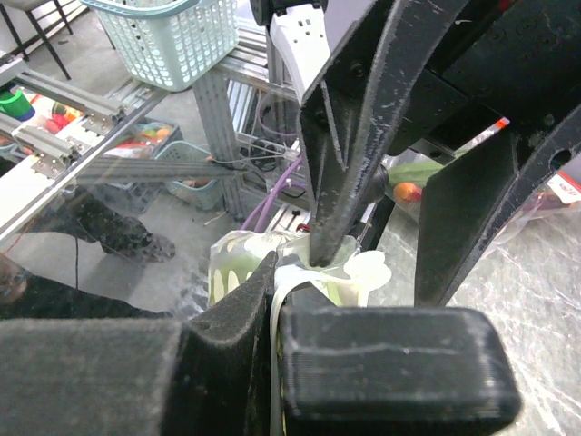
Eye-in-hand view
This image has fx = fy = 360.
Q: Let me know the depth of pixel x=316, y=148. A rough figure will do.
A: The distance from the camera to pixel x=316, y=148 is 7 in.
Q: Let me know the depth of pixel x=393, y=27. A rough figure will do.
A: The distance from the camera to pixel x=393, y=27 is 4 in.
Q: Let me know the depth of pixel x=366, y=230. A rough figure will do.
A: The distance from the camera to pixel x=366, y=230 is 22 in.
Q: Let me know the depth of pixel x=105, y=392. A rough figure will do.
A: The distance from the camera to pixel x=105, y=392 is 1 in.
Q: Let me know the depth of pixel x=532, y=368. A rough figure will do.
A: The distance from the camera to pixel x=532, y=368 is 17 in.
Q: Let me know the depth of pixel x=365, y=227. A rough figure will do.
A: The distance from the camera to pixel x=365, y=227 is 22 in.
